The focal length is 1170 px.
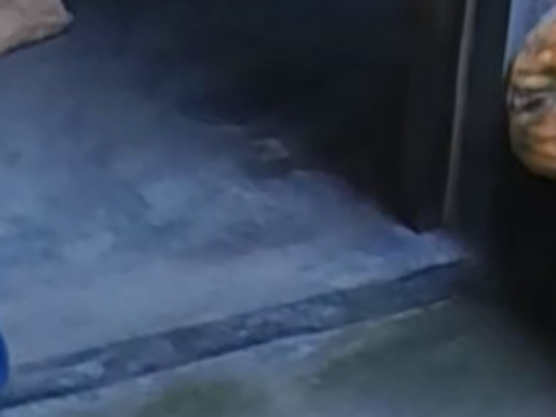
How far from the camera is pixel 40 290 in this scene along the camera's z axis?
56.79 inches

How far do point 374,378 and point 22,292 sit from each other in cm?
44.2

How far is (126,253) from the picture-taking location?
1.523 metres

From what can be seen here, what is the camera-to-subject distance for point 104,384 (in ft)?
4.479

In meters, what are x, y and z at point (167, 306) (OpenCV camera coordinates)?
(-0.132, 0.118, 1.406)

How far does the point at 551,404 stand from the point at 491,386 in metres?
0.073

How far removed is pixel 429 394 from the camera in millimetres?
1370

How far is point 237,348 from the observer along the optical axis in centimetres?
142.7

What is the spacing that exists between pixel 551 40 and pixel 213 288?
1.651ft

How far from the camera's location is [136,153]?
173.9 cm

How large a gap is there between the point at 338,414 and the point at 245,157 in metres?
0.572

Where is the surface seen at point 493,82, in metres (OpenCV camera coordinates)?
(0.301, -0.176, 1.632)

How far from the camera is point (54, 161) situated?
1.740 metres

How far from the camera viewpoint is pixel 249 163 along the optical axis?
5.820ft

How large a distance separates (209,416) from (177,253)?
26.8 cm

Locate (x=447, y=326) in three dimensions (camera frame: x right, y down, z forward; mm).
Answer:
(216, 150, 1487)

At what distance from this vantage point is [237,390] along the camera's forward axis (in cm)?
136.8

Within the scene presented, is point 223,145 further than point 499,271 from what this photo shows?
Yes

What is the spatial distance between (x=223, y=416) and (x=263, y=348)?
5.21 inches
